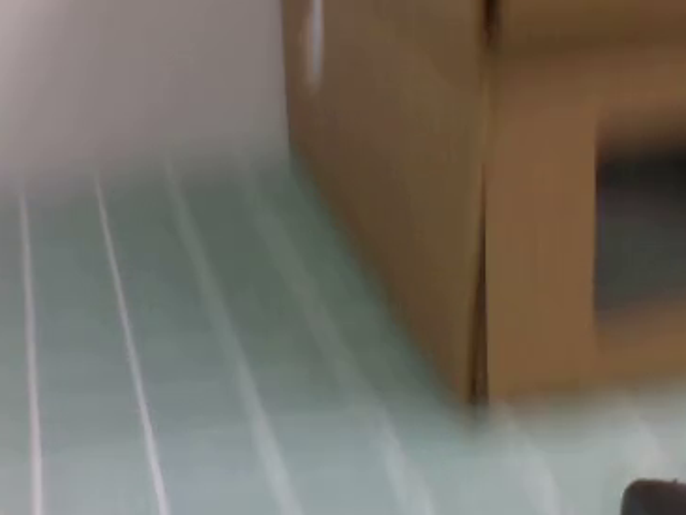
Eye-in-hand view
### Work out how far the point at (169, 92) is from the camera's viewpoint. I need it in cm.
About 75.1 centimetres from the camera.

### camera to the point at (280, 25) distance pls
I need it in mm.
It's 752 millimetres away.

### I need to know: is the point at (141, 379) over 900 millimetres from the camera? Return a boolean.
False

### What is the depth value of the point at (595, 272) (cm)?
I'd say 46.1 centimetres.

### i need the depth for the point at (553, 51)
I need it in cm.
Somewhere near 41.6 centimetres.

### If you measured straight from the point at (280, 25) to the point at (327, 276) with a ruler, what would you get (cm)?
Looks like 21.4 centimetres.

